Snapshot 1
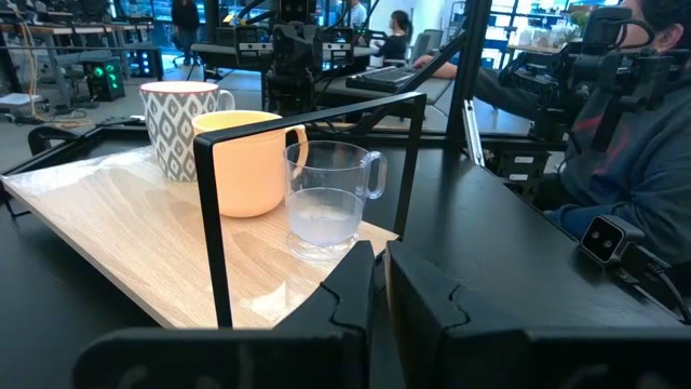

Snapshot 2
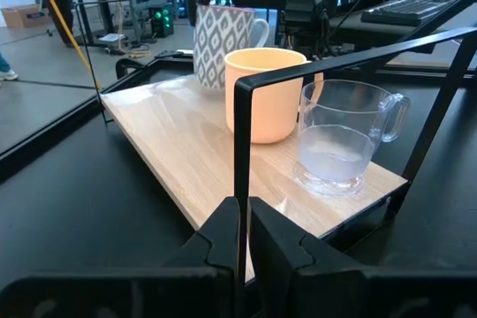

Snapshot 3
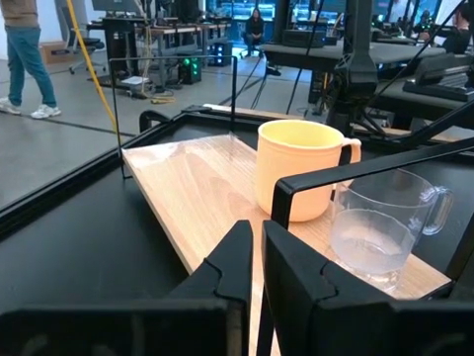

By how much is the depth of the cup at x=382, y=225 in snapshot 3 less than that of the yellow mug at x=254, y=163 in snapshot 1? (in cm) 7.9 cm
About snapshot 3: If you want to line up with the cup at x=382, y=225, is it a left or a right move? Right
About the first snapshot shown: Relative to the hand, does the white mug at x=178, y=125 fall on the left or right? Left
